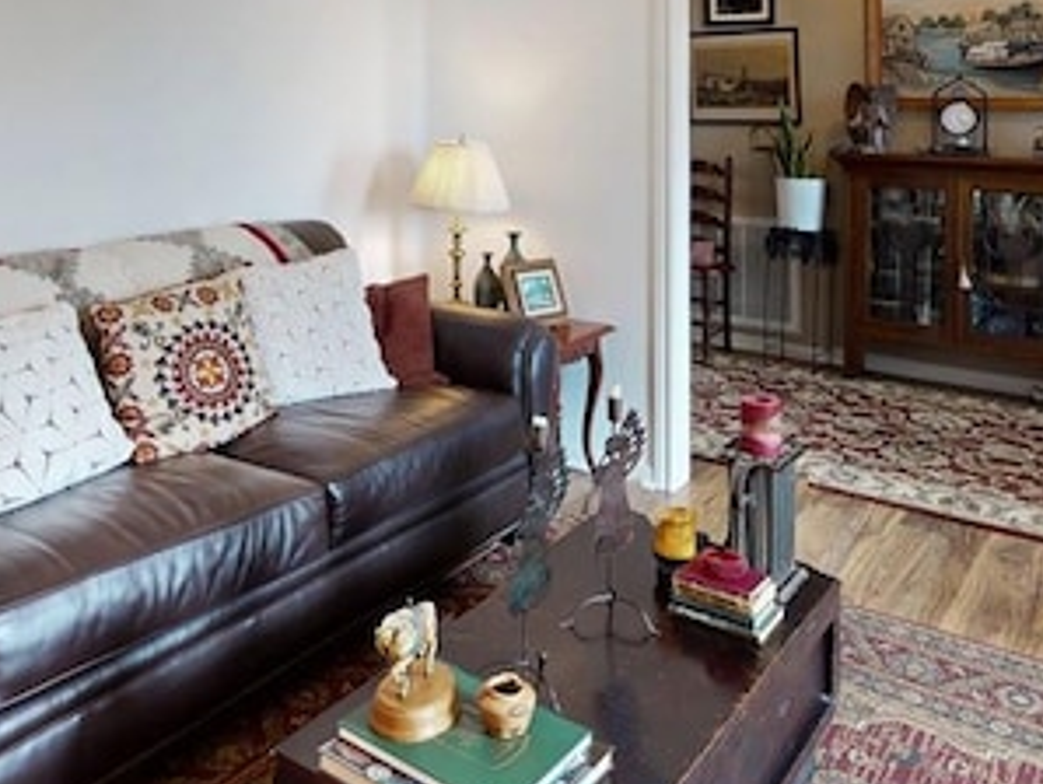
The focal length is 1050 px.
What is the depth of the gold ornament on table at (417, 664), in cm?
144.1
